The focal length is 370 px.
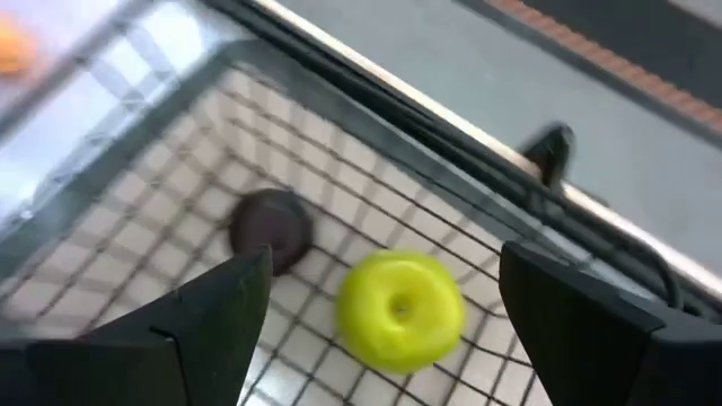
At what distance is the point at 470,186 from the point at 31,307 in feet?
1.07

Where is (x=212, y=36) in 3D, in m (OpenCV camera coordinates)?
(-0.130, -0.148, 0.325)

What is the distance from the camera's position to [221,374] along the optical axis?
74 millimetres

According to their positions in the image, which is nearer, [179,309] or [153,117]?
[179,309]

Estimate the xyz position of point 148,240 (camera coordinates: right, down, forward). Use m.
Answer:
(-0.152, 0.028, 0.264)

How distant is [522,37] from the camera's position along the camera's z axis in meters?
1.36

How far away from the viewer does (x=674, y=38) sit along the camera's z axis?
4.609ft

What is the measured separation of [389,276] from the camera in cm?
20.6

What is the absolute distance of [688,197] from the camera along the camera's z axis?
3.897ft

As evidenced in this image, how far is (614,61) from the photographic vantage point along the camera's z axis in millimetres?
1351

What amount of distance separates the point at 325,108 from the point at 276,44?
7.6 cm

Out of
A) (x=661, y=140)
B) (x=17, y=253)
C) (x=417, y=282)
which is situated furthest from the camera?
(x=661, y=140)

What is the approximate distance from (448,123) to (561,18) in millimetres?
1473

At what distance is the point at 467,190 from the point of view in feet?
0.95

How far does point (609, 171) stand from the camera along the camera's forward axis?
120.2 centimetres

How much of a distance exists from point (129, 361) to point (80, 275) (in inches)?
10.46

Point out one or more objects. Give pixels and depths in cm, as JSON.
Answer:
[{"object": "dark round fruit", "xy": [271, 229], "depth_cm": 22.2}, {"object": "green apple", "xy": [401, 310], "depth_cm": 20.0}]

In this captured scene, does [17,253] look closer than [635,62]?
Yes
